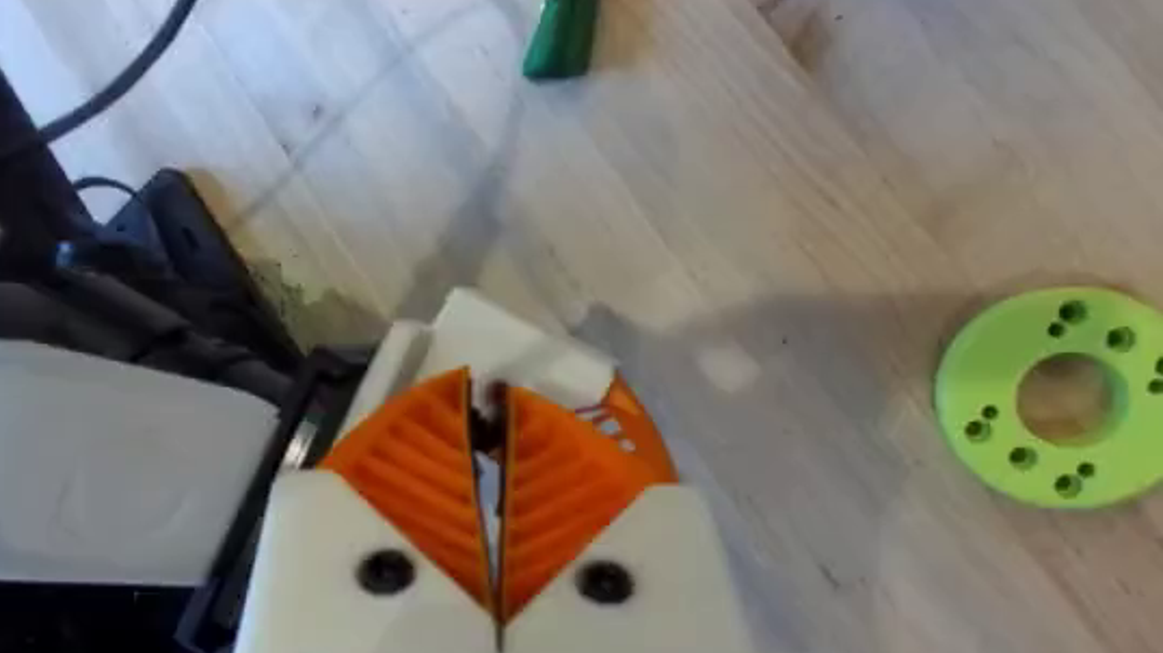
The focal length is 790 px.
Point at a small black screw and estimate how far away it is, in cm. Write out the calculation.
Pixel: (388, 569)
Opposite edges: (357, 572), (413, 572)
Span in the image = 413 − 357 = 56 px
Physical span ≈ 1.0 cm
Depth = focal length × physical span ÷ span in the image = 790 × 1.0 ÷ 56 = 14.1 cm
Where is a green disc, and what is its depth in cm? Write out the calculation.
Pixel: (1088, 472)
Opposite edges: (1048, 290), (1048, 507)
Span in the image = 507 − 290 = 217 px
Physical span ≈ 8.7 cm
Depth = focal length × physical span ÷ span in the image = 790 × 8.7 ÷ 217 = 31.7 cm
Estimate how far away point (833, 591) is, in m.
0.364
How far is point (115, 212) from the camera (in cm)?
46.6
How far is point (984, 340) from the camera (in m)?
0.321
